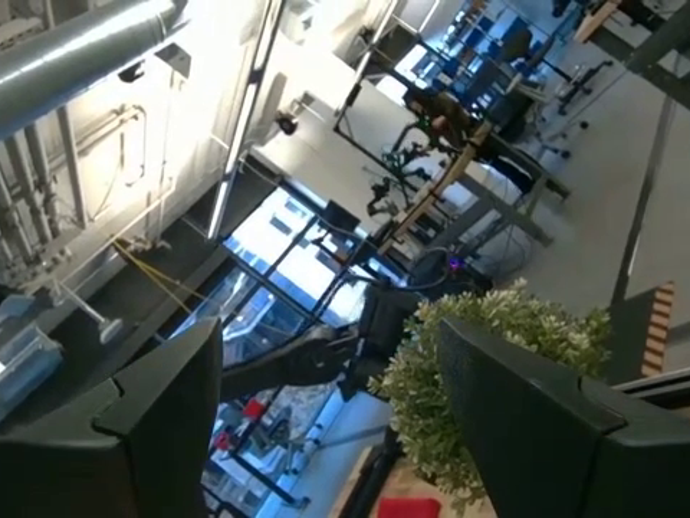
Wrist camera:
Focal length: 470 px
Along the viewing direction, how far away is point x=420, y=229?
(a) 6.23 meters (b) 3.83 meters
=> b
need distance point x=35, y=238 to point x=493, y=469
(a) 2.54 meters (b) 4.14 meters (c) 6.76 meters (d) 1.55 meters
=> b
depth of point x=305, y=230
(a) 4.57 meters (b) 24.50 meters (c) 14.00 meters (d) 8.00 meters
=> a
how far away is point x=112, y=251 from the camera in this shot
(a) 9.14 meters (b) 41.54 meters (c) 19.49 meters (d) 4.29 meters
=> d
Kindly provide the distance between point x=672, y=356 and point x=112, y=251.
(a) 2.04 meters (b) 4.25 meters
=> b
